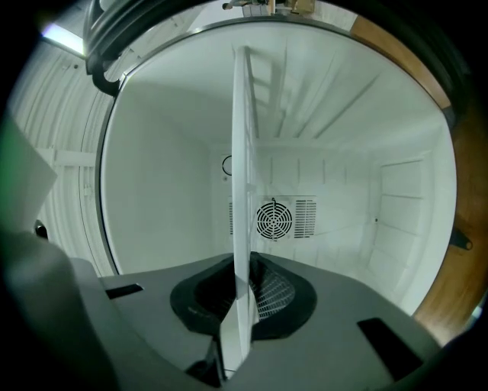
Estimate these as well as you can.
A grasp on the round fan vent seen at [273, 214] requires a jaw opening of about 0.081 m.
Measured from the camera, the round fan vent seen at [273, 214] is 0.245 m away.
